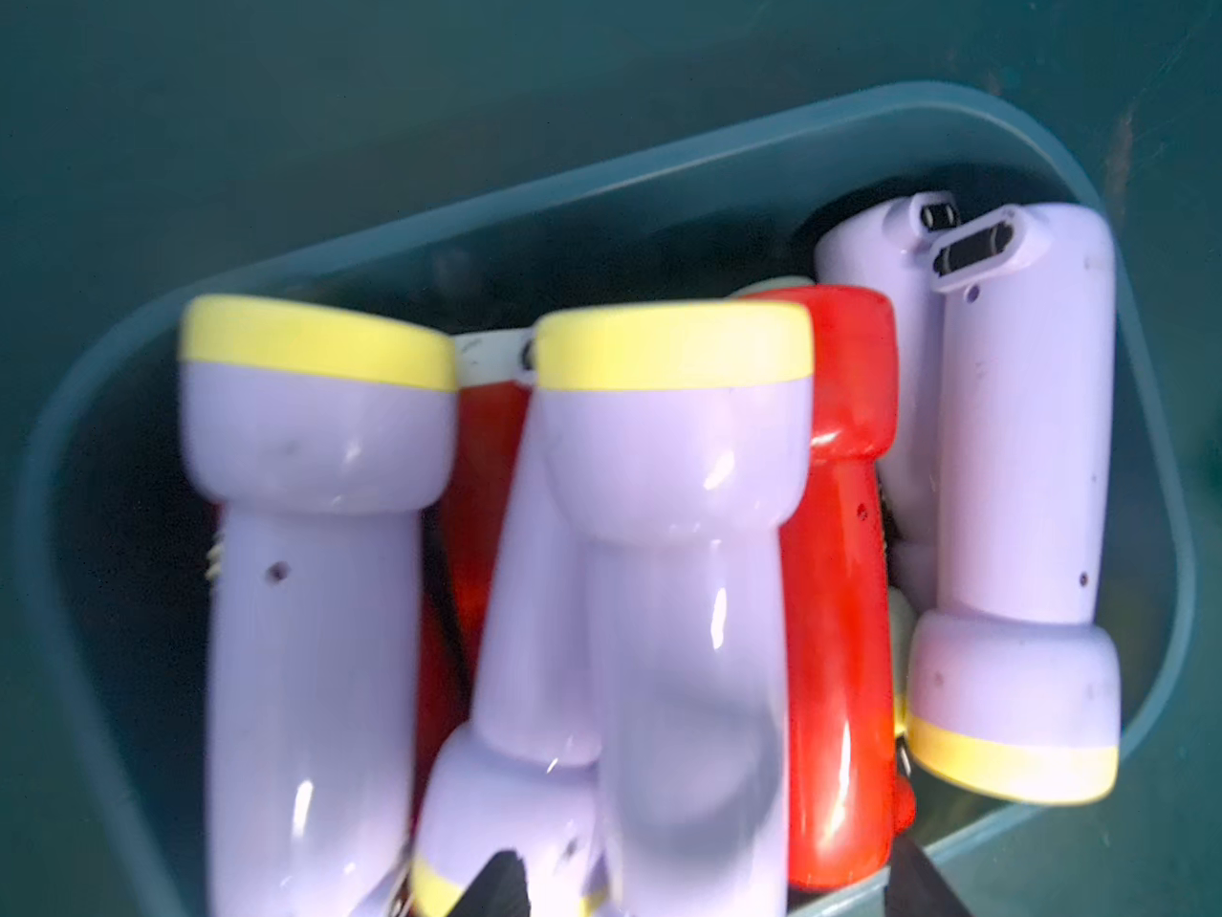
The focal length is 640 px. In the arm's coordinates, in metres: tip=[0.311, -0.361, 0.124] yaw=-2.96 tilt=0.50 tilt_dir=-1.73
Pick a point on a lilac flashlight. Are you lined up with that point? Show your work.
Lilac flashlight: at (670, 618)
Where the gripper would land: (693, 789)
Error right in the image ≈ -0.004 m
Error up in the image ≈ 0.027 m
Image right, in the arm's axes = (cos(yaw), sin(yaw)) = (cos(-2.96), sin(-2.96)) = (-0.984, -0.181)
Image up, in the arm's axes = (-sin(yaw), cos(yaw)) = (0.181, -0.984)
Move = error right * image right + error up * image up = -0.004 * (-0.984, -0.181) + 0.027 * (0.181, -0.984) = (0.009, -0.026) m
New position = tip + move = (0.311, -0.361) + (0.009, -0.026) = (0.320, -0.387) m
Length of the move = sqrt(0.009^2 + (-0.026)^2) = 0.028 m
Lined up (within 0.02 m)? 0.028 >= 0.02, so no
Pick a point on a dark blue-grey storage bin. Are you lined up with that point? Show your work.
Dark blue-grey storage bin: at (95, 469)
Where the gripper would land: (693, 789)
Error right in the image ≈ -0.114 m
Error up in the image ≈ 0.051 m
Image right, in the arm's axes = (cos(yaw), sin(yaw)) = (cos(-2.96), sin(-2.96)) = (-0.984, -0.181)
Image up, in the arm's axes = (-sin(yaw), cos(yaw)) = (0.181, -0.984)
Move = error right * image right + error up * image up = -0.114 * (-0.984, -0.181) + 0.051 * (0.181, -0.984) = (0.121, -0.030) m
New position = tip + move = (0.311, -0.361) + (0.121, -0.030) = (0.432, -0.391) m
Length of the move = sqrt(0.121^2 + (-0.030)^2) = 0.125 m
Lined up (within 0.02 m)? 0.125 >= 0.02, so no
